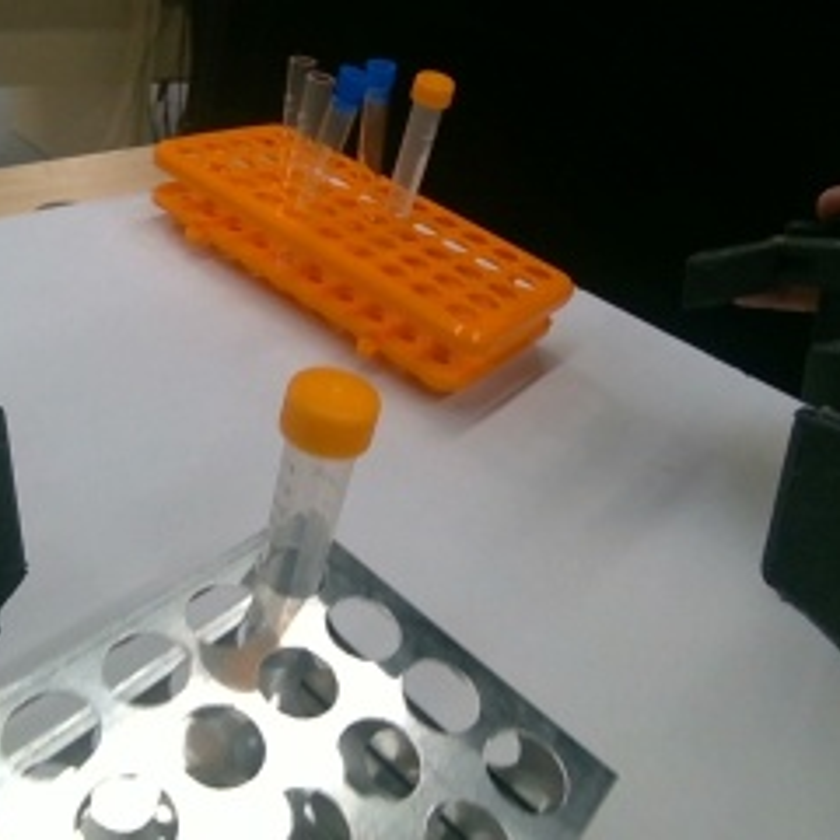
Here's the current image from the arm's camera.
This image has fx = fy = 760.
To get to the spot where the blue cap at x=379, y=68 is, the orange cap at x=330, y=411 should go, by the camera's axes, 0.03 meters right, 0.19 meters up and 0.26 meters forward.
The orange cap at x=330, y=411 is offset from the orange rack at x=442, y=299, in the camera's directions, by 0.06 meters left, 0.06 meters down and 0.23 meters back.
